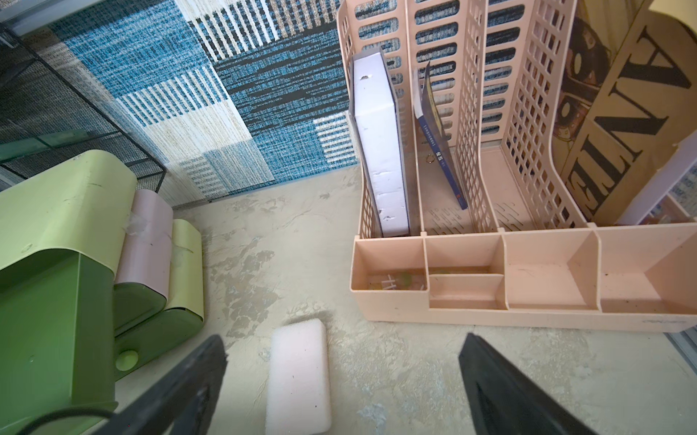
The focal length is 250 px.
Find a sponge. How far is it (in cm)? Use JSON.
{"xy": [298, 408], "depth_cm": 27.2}
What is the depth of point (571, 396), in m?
0.244
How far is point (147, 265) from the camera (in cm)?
32.7
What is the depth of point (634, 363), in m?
0.247
